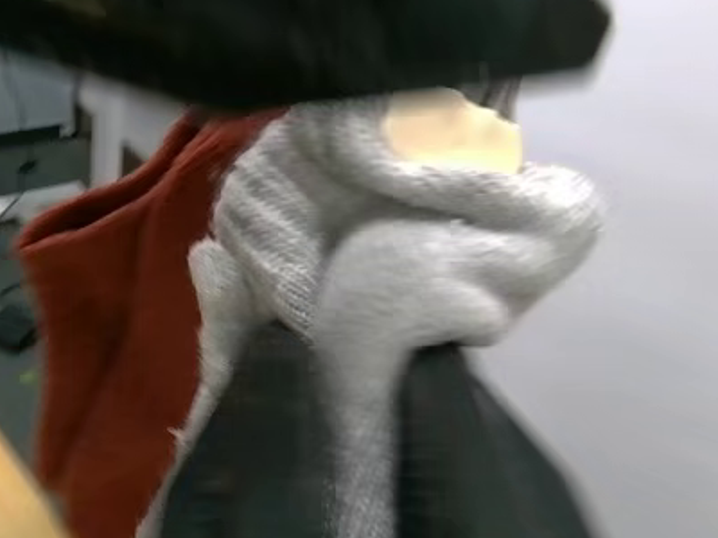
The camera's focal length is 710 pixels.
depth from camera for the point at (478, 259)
roughly 8.1 centimeters
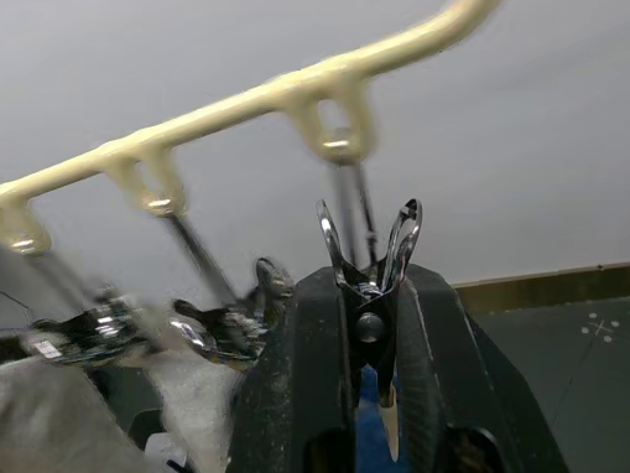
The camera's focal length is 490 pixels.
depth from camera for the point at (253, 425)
roughly 6.5 centimeters
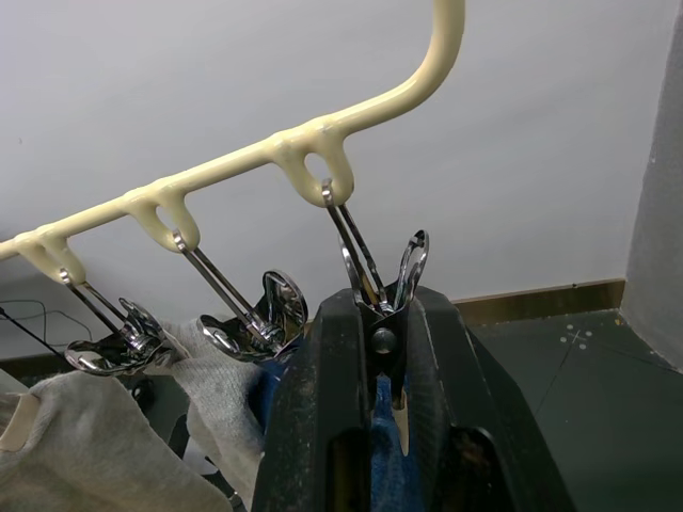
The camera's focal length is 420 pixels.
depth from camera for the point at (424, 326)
roughly 7.8 centimeters
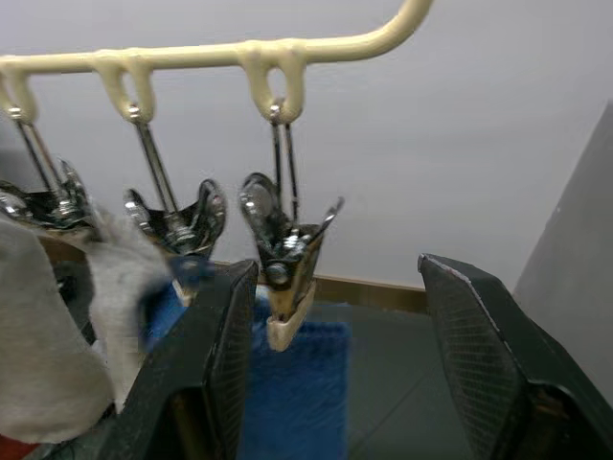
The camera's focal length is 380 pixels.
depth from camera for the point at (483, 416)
roughly 7.1 centimeters
